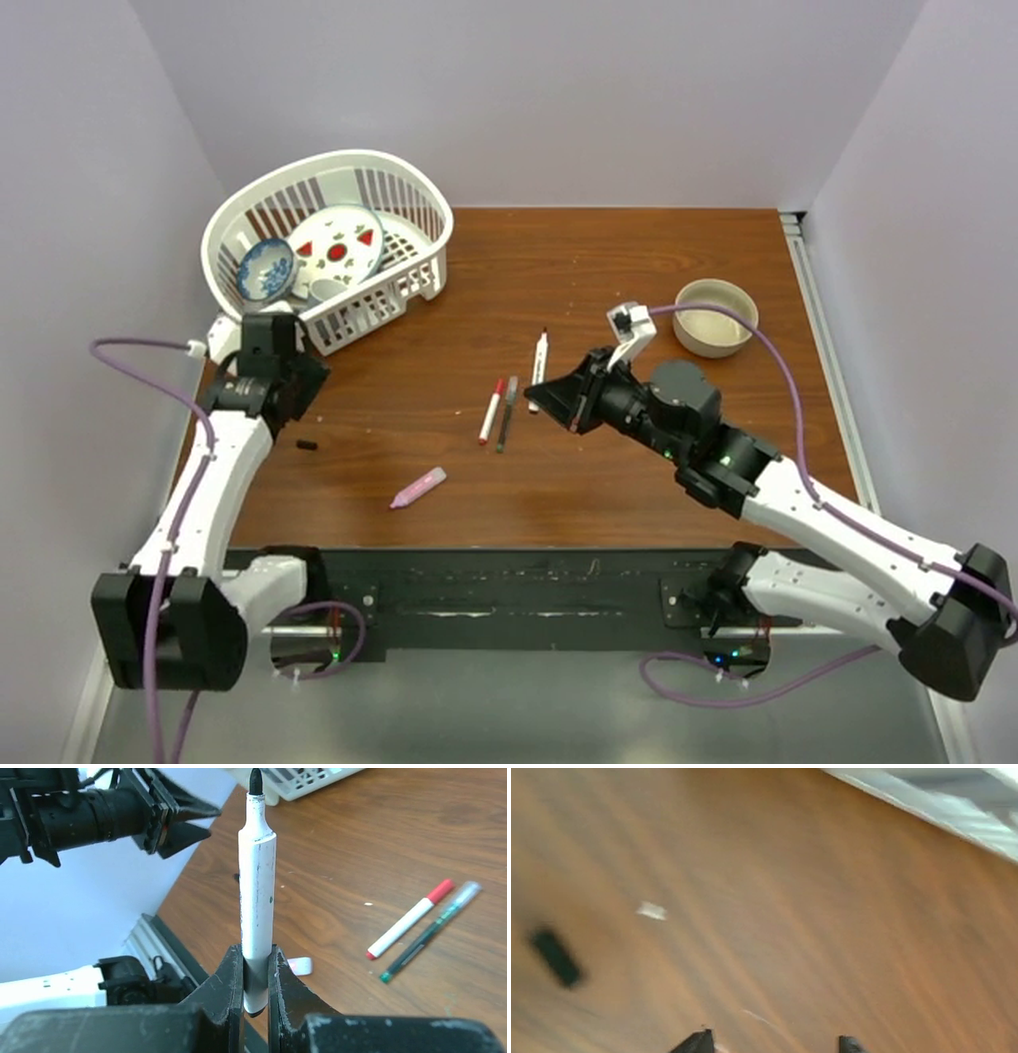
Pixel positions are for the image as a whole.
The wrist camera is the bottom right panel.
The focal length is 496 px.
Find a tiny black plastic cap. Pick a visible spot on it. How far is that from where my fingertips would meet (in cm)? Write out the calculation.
Where the fingertips would meet: pixel (773, 1048), depth ≈ 14.8 cm
Tiny black plastic cap: pixel (554, 957), depth ≈ 23.8 cm
Ahead = object depth - fingertip depth = 23.8 - 14.8 = 9.0 cm
Right of the fingertips ≈ -11.1 cm
Down from the fingertips ≈ -2.9 cm
Total distance = sqrt(ahead^2 + right^2 + down^2) = sqrt(9.0^2 + (-11.1)^2 + (-2.9)^2) = 14.6 cm
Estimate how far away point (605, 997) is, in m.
0.254
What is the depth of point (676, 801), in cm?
24.9
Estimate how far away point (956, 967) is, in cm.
35.1
